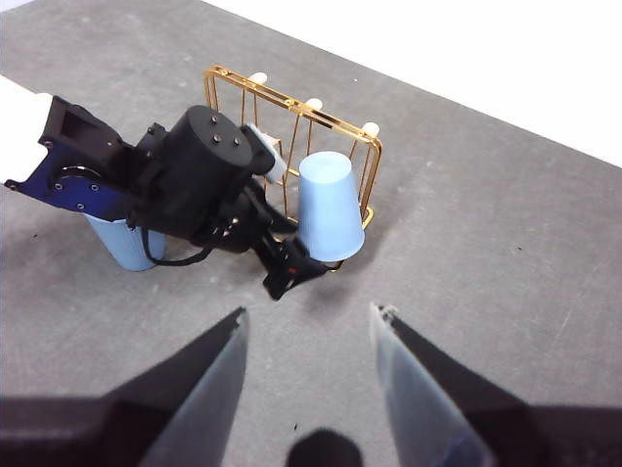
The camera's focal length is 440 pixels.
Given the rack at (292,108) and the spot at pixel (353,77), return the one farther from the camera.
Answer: The spot at pixel (353,77).
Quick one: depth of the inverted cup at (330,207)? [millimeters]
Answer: Roughly 446 millimeters.
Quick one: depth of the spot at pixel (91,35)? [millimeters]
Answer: Roughly 804 millimeters.
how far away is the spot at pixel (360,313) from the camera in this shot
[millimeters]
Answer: Roughly 521 millimeters.
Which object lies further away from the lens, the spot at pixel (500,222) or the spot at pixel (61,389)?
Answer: The spot at pixel (500,222).
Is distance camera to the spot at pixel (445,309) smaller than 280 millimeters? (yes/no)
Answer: No.
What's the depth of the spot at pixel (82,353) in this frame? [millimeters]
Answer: Roughly 459 millimeters.
